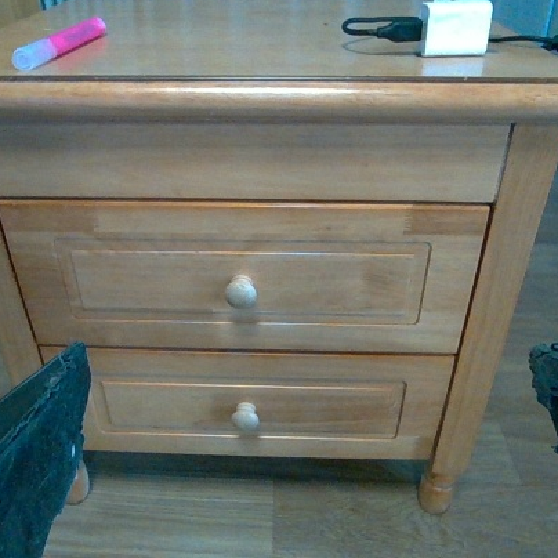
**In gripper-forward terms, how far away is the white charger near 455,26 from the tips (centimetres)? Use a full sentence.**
Counting only the direction the gripper points, the white charger near 455,26 is ahead of the jaw tips by 34.0 cm.

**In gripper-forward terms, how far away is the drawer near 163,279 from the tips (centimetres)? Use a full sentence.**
Counting only the direction the gripper points, the drawer near 163,279 is ahead of the jaw tips by 29.5 cm.

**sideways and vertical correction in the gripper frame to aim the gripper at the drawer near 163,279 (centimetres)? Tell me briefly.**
It's 8.8 cm to the left and 18.8 cm down.

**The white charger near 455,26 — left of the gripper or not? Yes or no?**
no

